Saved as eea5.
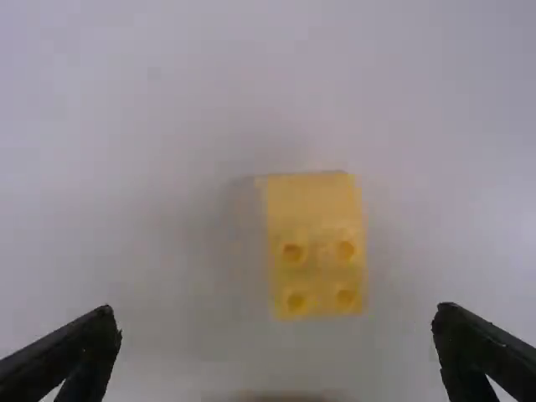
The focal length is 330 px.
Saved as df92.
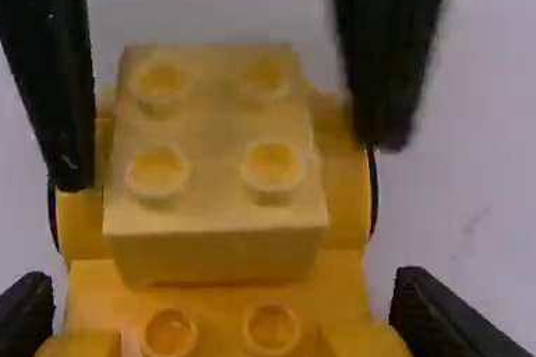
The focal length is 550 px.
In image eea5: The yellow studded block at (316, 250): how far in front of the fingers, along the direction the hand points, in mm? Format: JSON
{"answer_mm": 21}
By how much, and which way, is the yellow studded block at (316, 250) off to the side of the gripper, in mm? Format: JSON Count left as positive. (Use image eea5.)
{"left_mm": -13}
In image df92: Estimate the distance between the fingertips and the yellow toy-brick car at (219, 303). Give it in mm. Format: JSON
{"answer_mm": 6}
